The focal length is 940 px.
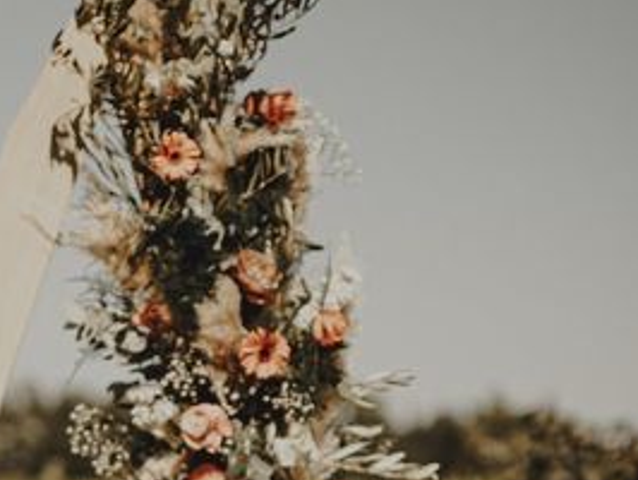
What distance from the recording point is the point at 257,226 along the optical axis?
2183mm

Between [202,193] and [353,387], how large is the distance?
1.80 feet

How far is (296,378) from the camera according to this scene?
2.16 metres

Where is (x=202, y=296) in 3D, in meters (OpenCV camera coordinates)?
(-0.26, 0.12, 2.09)

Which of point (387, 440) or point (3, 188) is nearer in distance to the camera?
point (3, 188)

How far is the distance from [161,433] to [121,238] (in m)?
0.43

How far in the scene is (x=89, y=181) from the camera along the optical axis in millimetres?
2038

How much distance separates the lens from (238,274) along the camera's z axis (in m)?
2.12

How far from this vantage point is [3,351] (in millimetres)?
1949

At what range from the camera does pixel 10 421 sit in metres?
26.1

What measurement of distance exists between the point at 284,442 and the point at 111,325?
45 centimetres

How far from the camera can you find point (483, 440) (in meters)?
7.05

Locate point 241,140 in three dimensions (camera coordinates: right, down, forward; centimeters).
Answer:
(-18, -22, 211)

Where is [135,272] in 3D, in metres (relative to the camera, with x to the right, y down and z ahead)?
(-0.40, 0.07, 2.05)

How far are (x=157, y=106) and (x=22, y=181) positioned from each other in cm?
34

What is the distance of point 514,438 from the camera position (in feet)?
22.4

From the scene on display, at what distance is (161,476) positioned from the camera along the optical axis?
2112 millimetres

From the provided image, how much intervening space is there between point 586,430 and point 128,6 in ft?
17.3

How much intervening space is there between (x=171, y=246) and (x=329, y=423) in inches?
21.3
